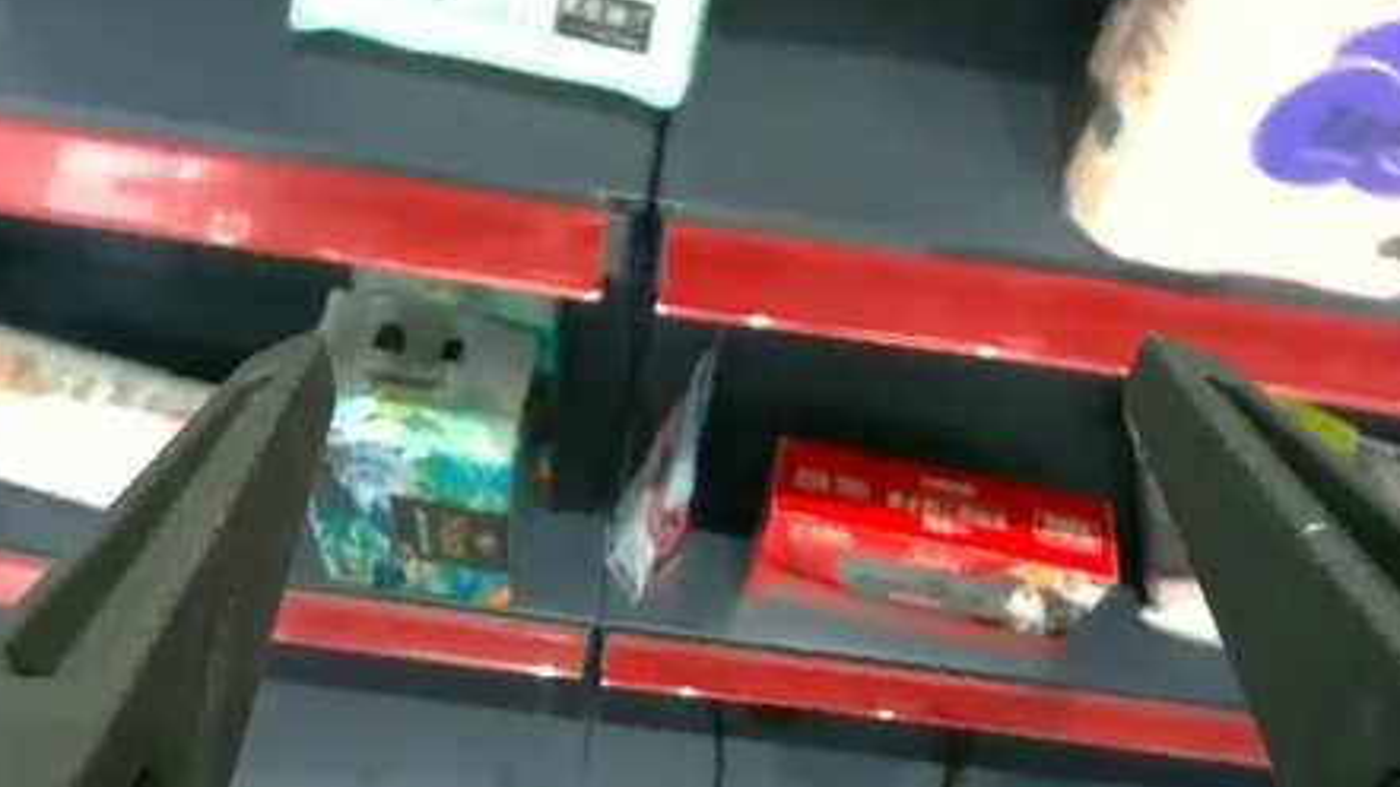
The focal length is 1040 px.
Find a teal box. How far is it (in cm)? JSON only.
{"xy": [417, 493], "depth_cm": 62.6}
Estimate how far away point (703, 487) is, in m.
0.850
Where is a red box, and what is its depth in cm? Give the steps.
Location: (988, 550)
Edges: (769, 511), (1117, 570)
Apparent size = sqrt((1117 - 769)^2 + (570 - 511)^2) = 353 px
Real size: about 23.8 cm
Depth = focal length * real size / apparent size = 1040 * 23.8 / 353 = 70.1 cm
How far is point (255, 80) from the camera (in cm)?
44.0
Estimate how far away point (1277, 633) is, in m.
0.099
